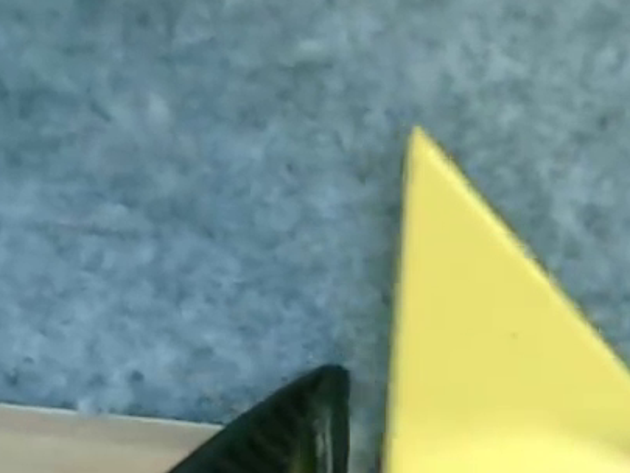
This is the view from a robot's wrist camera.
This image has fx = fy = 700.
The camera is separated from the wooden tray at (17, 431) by 0.119 meters.
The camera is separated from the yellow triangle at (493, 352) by 0.103 meters.
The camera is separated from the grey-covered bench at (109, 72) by 0.107 meters.
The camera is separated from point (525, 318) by 0.101 meters.
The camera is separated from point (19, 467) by 0.119 meters.
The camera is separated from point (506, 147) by 0.102 meters.
